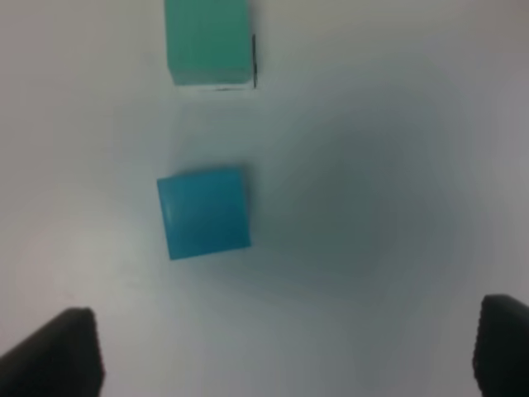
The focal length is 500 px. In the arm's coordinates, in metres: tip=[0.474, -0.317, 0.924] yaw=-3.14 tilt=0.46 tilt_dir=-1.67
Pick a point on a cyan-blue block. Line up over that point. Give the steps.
Cyan-blue block: pixel (204, 212)
Spot straight below the gripper: (245, 270)
Gap right in the picture ≈ -0.022 m
Gap up in the picture ≈ 0.031 m
Picture right, in the arm's axes = (cos(yaw), sin(yaw)) = (cos(-3.14), sin(-3.14)) = (-1.000, -0.002)
Picture up, in the arm's axes = (-sin(yaw), cos(yaw)) = (0.002, -1.000)
Move = gap right × picture right + gap up × picture up = -0.022 × (-1.000, -0.002) + 0.031 × (0.002, -1.000) = (0.022, -0.031) m
Goal = tip + move = (0.474, -0.317) + (0.022, -0.031) = (0.496, -0.348) m
Distance to move = √(0.022² + (-0.031)²) = 0.038 m
Already lined up (within 0.02 m)? 0.038 ≥ 0.02, so no
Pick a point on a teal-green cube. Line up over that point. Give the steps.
Teal-green cube: pixel (208, 31)
Spot straight below the gripper: (245, 270)
Gap right in the picture ≈ -0.021 m
Gap up in the picture ≈ 0.121 m
Picture right, in the arm's axes = (cos(yaw), sin(yaw)) = (cos(-3.14), sin(-3.14)) = (-1.000, -0.002)
Picture up, in the arm's axes = (-sin(yaw), cos(yaw)) = (0.002, -1.000)
Move = gap right × picture right + gap up × picture up = -0.021 × (-1.000, -0.002) + 0.121 × (0.002, -1.000) = (0.021, -0.121) m
Goal = tip + move = (0.474, -0.317) + (0.021, -0.121) = (0.495, -0.438) m
Distance to move = √(0.021² + (-0.121)²) = 0.123 m
Already lined up (within 0.02 m)? 0.123 ≥ 0.02, so no
